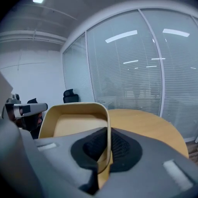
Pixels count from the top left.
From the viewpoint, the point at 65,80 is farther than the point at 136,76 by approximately one hundred one centimetres.
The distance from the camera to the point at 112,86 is eighty-five centimetres.
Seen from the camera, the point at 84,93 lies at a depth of one hundred twenty-seven centimetres.
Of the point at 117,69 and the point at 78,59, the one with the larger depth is the point at 78,59.
